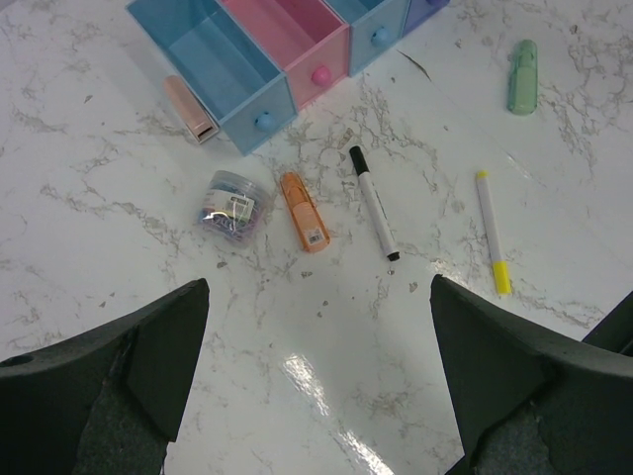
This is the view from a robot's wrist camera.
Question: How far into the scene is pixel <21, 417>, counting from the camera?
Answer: Roughly 5.8 cm

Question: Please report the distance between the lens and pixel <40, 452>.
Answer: Roughly 6.4 cm

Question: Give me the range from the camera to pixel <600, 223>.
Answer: Roughly 37.8 cm

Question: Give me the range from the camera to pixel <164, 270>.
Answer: Roughly 38.8 cm

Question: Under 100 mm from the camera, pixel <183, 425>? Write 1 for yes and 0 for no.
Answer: 0

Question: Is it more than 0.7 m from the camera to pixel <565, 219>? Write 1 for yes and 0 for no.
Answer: 0

